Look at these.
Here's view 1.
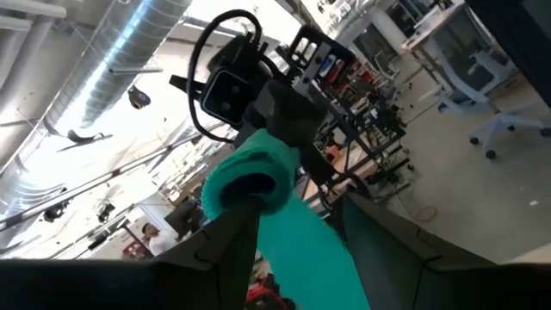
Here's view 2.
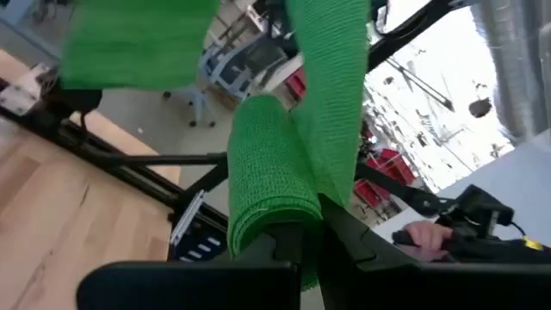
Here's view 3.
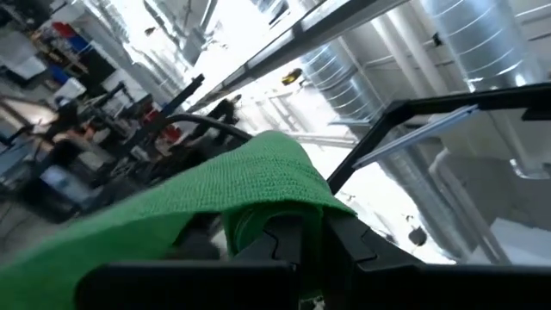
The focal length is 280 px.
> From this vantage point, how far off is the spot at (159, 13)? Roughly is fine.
4.5 m
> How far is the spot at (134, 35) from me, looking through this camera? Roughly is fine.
4.4 m
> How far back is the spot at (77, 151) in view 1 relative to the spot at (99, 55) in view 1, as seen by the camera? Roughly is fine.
0.7 m
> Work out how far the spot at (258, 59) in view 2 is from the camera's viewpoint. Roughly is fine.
2.8 m
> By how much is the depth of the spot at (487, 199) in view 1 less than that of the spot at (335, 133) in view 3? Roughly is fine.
1.8 m
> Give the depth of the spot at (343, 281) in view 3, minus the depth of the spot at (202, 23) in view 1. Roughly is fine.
-3.1 m
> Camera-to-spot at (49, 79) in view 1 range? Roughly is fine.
2.4 m
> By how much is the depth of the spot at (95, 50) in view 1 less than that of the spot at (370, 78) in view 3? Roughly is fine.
0.5 m
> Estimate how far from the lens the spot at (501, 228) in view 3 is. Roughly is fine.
2.9 m
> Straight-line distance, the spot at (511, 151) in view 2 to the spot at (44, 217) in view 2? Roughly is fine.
4.2 m
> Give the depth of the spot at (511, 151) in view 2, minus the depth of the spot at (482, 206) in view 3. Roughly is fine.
0.6 m
